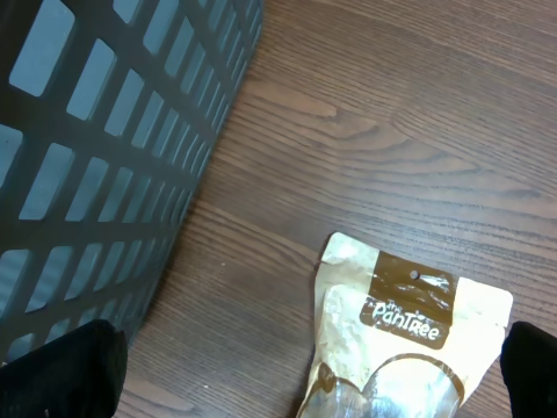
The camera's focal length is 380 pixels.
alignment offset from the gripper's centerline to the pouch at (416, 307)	9 cm right; 13 cm down.
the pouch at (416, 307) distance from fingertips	23 cm.
